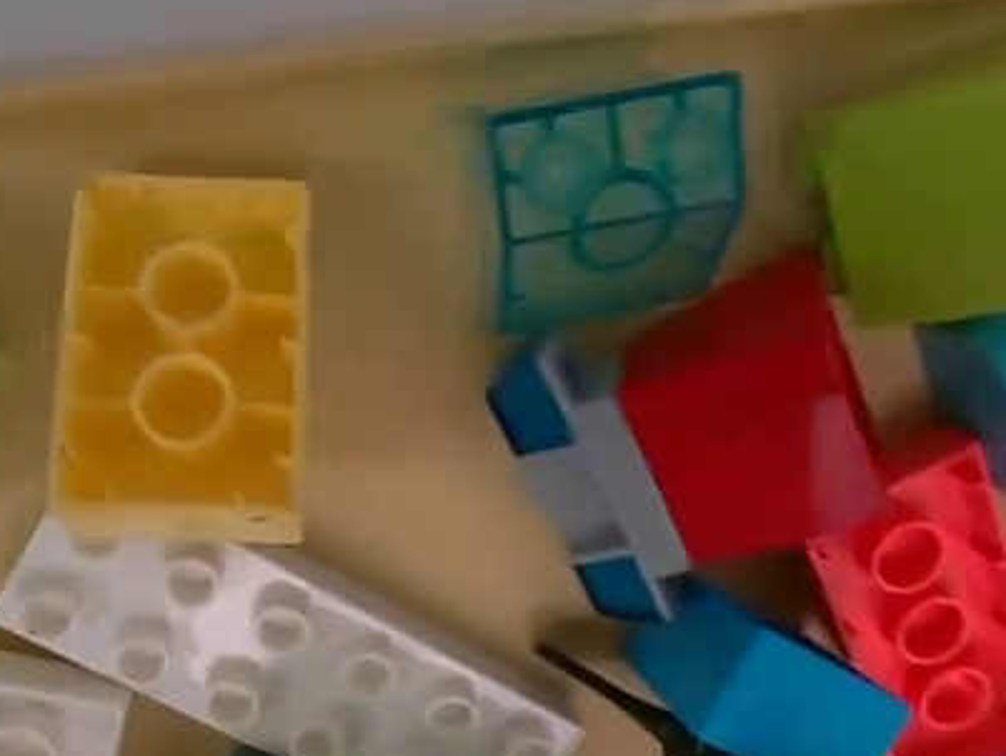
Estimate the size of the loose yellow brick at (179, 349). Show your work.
Real size ≈ 5.0 cm
Edge pixels: (173, 540), (185, 180)
Size in the image = √((185 − 173)² + (540 − 180)²) = 360 px
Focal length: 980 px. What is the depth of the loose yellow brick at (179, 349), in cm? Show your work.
Distance = focal length × real size ÷ size in the image = 980 × 5.0 ÷ 360 = 13.6 cm
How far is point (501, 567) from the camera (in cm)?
17.0
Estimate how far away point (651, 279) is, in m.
0.138
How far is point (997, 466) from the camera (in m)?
0.158
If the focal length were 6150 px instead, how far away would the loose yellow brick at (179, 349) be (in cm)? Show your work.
Distance = focal length × real size ÷ size in the image = 6150 × 5.0 ÷ 360 = 85.4 cm
